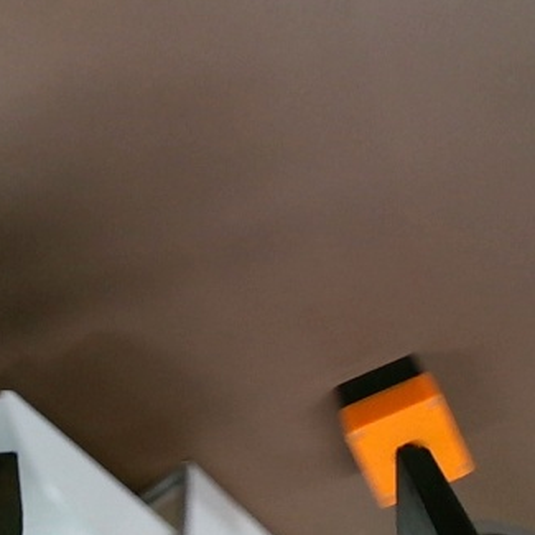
Operator: L/R offset to the orange box at (395, 405) from the tips?
Robot: 0.121m right.
Operator: find the forward offset of the orange box at (395, 405) from the fingertips along the tool axis
Robot: ~0.297m.
